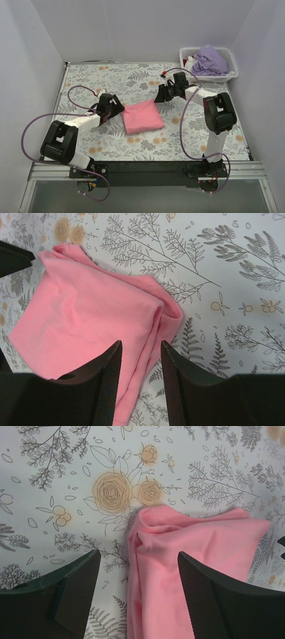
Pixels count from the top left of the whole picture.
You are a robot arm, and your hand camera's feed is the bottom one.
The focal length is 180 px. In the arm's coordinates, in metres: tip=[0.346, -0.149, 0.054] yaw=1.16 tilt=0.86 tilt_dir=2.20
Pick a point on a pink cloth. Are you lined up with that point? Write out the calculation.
Pink cloth: at (191, 541)
Where the gripper would land if it went straight down: (119, 546)
Error right in the picture ≈ 0.069 m
Error up in the picture ≈ 0.005 m
Picture right, in the arm's axes = (cos(yaw), sin(yaw)) = (cos(1.16), sin(1.16)) = (0.399, 0.917)
Picture up, in the arm's axes = (-sin(yaw), cos(yaw)) = (-0.917, 0.399)
Move = error right × picture right + error up × picture up = 0.069 × (0.399, 0.917) + 0.005 × (-0.917, 0.399) = (0.023, 0.065) m
Target = tip + move = (0.346, -0.149) + (0.023, 0.065) = (0.369, -0.084) m
Length of the move = √(0.023² + 0.065²) = 0.069 m
Lined up (within 0.02 m)? 0.069 ≥ 0.02, so no
